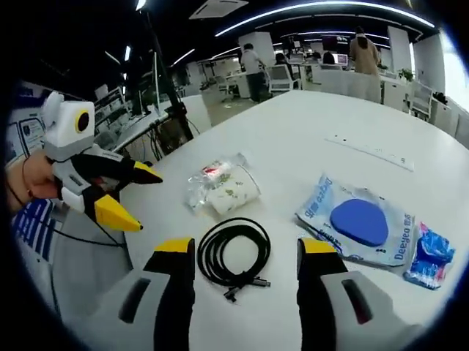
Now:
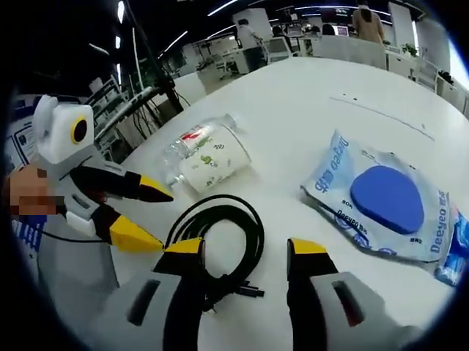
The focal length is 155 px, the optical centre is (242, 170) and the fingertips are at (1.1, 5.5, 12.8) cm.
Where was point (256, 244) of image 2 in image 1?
[265, 252]
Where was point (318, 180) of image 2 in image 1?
[307, 209]
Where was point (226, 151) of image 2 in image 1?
[244, 186]
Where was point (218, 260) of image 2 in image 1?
[236, 263]
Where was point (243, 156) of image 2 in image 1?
[255, 190]
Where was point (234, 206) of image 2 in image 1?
[248, 225]
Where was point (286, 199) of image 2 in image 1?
[283, 222]
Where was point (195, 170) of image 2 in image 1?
[220, 199]
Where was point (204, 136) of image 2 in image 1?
[223, 172]
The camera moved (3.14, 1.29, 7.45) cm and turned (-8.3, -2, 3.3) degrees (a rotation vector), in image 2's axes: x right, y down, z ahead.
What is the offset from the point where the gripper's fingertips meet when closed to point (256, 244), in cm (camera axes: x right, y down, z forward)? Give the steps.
Match in image 1: (265, 252)
Lens distortion: too large to triangulate
Depth: about 13.6 cm
Right of the camera: about 1.4 cm
Down from the camera: about 7.1 cm
Offset = (right, down, depth) - fingertips = (1.4, 7.1, 13.6) - (1.1, 5.5, 12.8) = (0.3, 1.6, 0.8) cm
Between the fingers? maybe
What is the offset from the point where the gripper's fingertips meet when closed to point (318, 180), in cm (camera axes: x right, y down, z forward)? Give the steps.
Match in image 1: (307, 209)
Lens distortion: small
Corrected for the turn = (307, 209) rotated by (8.3, 2, -3.3) degrees = (313, 182)
Parallax in x = 313 - 318 = -5 px, too small to triangulate
Depth: about 15.2 cm
Right of the camera: about 8.1 cm
Down from the camera: about 1.1 cm
Offset = (right, down, depth) - fingertips = (8.1, 1.1, 15.2) - (1.1, 5.5, 12.8) = (7.0, -4.4, 2.4) cm
Between the fingers? no
